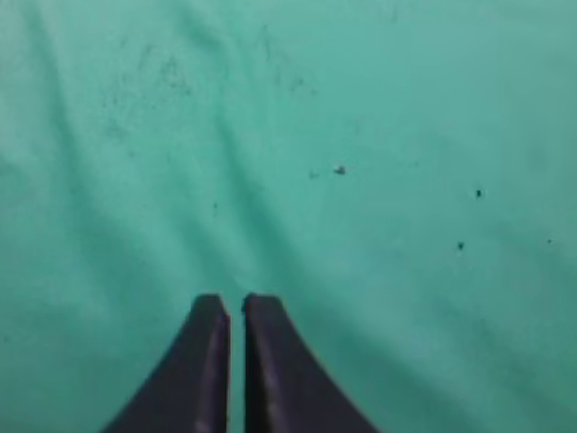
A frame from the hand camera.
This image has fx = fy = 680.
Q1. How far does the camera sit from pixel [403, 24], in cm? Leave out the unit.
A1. 41.2

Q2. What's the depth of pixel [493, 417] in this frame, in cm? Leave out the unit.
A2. 35.3

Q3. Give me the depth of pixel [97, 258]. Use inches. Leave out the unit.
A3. 14.6

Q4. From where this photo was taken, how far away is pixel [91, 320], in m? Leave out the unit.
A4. 0.363

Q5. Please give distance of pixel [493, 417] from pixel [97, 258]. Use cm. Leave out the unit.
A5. 21.9

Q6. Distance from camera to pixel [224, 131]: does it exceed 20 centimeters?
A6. Yes.

